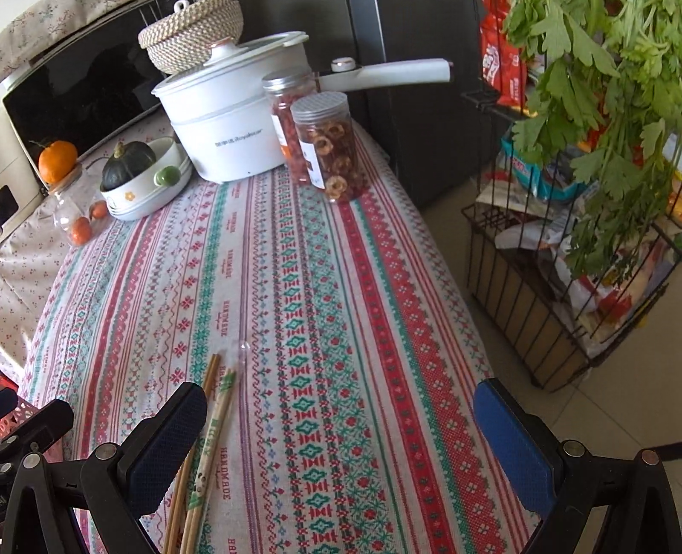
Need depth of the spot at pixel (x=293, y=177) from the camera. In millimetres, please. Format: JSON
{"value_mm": 399}

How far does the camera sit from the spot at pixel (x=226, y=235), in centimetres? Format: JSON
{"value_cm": 36.1}

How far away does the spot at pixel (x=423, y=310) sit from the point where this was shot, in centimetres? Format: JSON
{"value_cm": 24.3}

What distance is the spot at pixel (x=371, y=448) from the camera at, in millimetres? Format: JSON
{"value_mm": 187}

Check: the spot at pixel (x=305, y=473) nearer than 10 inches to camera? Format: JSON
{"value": true}

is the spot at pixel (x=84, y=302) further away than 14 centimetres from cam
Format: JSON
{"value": true}

